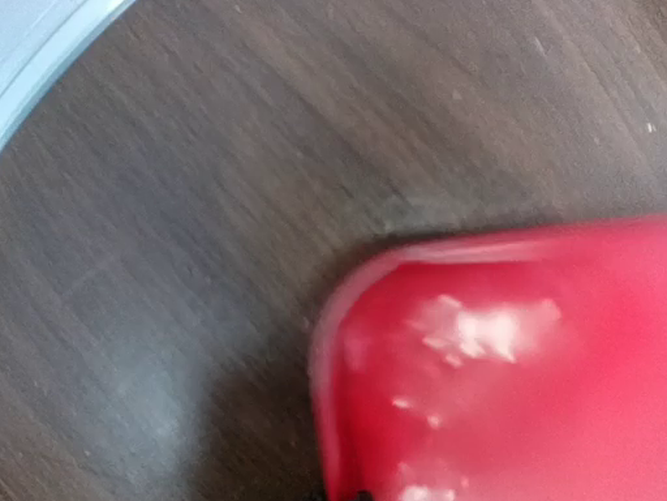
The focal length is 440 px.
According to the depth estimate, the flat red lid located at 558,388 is 9.2 centimetres from the camera.
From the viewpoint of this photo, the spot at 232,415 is 9.0 centimetres away.
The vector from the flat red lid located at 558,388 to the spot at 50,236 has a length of 12.4 centimetres.
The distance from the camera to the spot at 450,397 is 8.9 centimetres.
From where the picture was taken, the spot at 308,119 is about 9.0 centimetres away.
